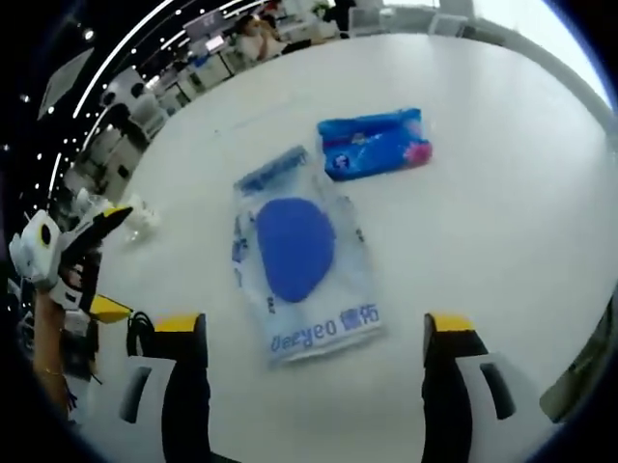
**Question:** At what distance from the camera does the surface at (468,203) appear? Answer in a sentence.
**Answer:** The surface at (468,203) lies at roughly 16.4 cm from the camera.

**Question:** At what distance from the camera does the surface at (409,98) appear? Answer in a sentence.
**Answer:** The surface at (409,98) lies at roughly 26.8 cm from the camera.

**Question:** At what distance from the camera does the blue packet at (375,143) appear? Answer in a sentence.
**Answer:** The blue packet at (375,143) lies at roughly 21.2 cm from the camera.

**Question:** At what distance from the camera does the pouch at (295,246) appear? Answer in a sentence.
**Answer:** The pouch at (295,246) lies at roughly 18.4 cm from the camera.

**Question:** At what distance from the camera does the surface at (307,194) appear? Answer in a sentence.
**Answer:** The surface at (307,194) lies at roughly 21.0 cm from the camera.

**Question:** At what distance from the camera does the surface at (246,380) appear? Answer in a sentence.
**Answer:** The surface at (246,380) lies at roughly 14.7 cm from the camera.

